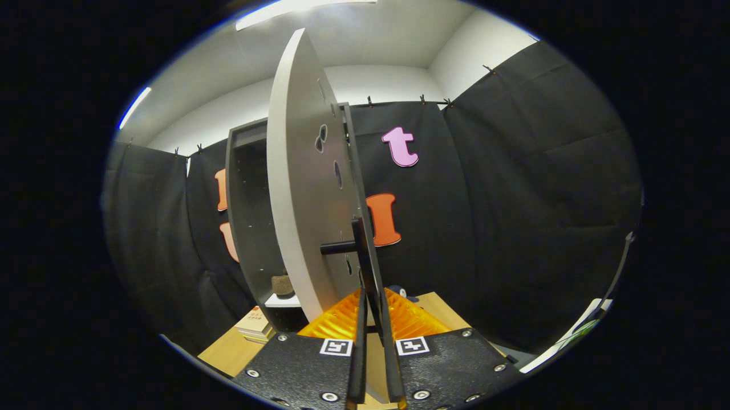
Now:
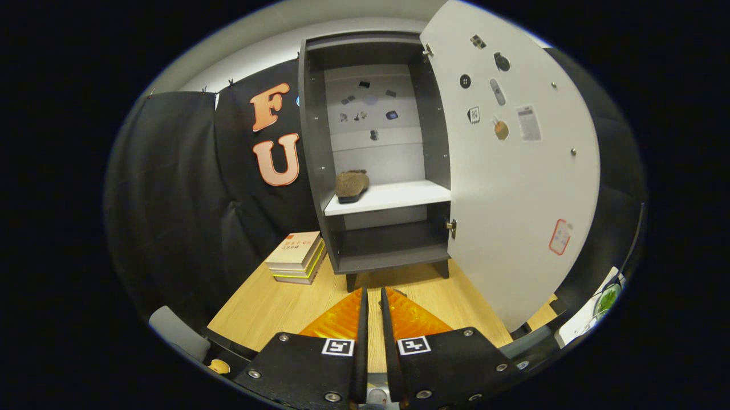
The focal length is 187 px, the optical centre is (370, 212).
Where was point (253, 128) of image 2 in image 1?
[218, 207]
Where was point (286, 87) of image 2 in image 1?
hidden
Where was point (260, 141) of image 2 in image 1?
[224, 221]
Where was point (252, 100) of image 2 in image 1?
[216, 175]
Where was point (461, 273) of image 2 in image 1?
hidden
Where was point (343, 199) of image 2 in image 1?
[279, 296]
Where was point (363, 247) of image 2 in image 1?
hidden
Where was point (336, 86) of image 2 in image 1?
hidden
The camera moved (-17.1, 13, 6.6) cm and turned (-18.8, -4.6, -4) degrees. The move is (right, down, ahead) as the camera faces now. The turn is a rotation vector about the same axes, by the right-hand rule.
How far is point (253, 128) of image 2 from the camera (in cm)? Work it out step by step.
In image 1: (218, 207)
Lens distortion: too large to triangulate
Depth ≈ 74.1 cm
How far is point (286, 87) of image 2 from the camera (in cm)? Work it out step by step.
In image 1: hidden, so can't triangulate
Depth ≈ 66.1 cm
